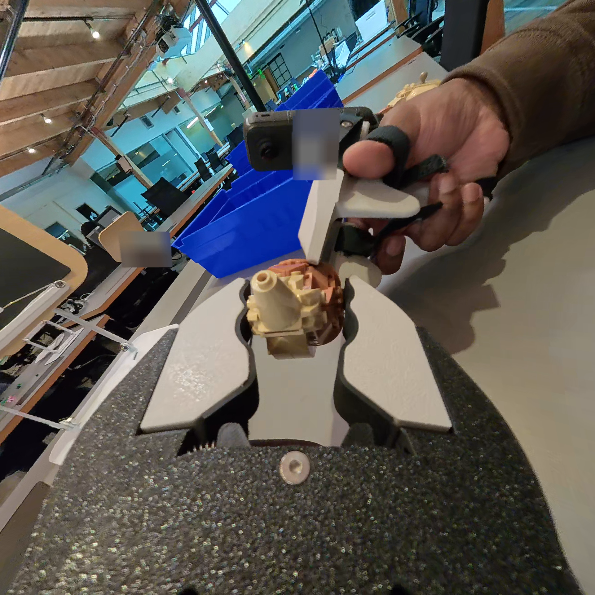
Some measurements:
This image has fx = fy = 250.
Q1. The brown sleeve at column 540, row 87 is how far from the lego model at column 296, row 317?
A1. 24.9 centimeters

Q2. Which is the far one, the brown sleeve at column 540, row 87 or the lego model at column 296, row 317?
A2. the brown sleeve

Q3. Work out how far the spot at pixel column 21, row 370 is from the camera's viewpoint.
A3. 160.6 centimeters

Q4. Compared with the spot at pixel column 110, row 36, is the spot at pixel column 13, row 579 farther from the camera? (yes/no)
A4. no

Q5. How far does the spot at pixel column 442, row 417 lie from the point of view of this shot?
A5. 6.2 centimeters

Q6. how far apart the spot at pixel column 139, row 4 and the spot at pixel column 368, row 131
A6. 670.2 centimeters

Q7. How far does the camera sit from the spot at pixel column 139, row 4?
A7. 412.8 centimeters

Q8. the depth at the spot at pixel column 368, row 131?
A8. 19.3 centimeters

